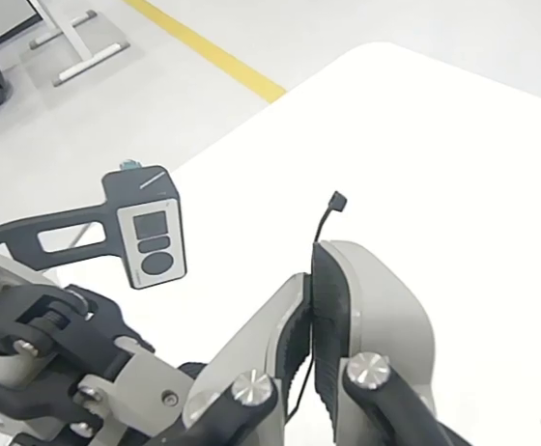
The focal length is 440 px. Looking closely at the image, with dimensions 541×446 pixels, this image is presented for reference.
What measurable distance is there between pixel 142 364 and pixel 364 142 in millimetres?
473

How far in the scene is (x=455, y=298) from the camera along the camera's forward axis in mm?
385

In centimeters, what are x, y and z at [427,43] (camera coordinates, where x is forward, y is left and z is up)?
(188.9, -69.4, 76.3)

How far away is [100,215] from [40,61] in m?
3.35

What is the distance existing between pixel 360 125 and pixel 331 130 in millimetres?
41

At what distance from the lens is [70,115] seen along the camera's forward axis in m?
2.49

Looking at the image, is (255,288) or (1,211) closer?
(255,288)

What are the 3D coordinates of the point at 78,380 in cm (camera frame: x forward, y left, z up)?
(14.7, 6.4, -5.4)

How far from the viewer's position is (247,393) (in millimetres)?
81

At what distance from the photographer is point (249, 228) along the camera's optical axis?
0.53 metres

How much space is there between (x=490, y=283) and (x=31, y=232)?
0.37 m

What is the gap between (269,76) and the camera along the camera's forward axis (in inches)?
83.37

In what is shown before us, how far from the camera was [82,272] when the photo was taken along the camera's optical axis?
568 millimetres

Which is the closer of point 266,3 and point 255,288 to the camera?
point 255,288

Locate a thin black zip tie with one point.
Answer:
[338,202]

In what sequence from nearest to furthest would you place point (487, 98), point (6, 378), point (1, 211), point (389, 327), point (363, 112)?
point (389, 327) < point (6, 378) < point (487, 98) < point (363, 112) < point (1, 211)

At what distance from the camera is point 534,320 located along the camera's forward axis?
0.35 metres

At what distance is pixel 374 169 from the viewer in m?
0.53
